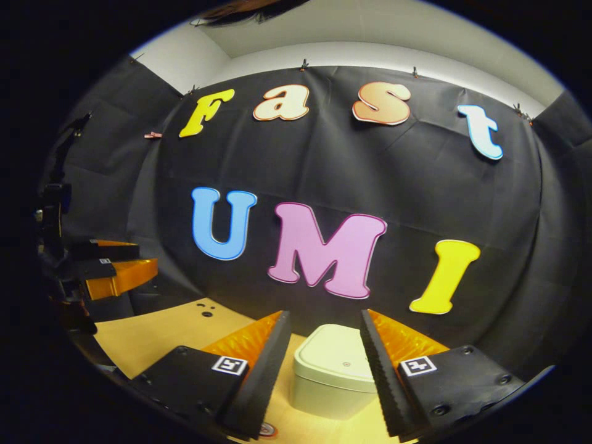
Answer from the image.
**Question:** The garbage bin seen at [332, 376]: less than 0.1m from camera?
**Answer:** no

**Question:** How far is it from point [333, 209] over to the garbage bin seen at [332, 376]? I need it in m.
**Answer:** 0.494

**Question:** What's the front-to-back distance from point [333, 209] to point [249, 274], relative to the camera? I need it in m.
**Answer:** 0.151

**Question:** More than 2m between the camera and point [221, 270]?
**Answer:** no

**Question:** From the camera, how far is point [475, 126]? I need it in m.
**Answer:** 0.382

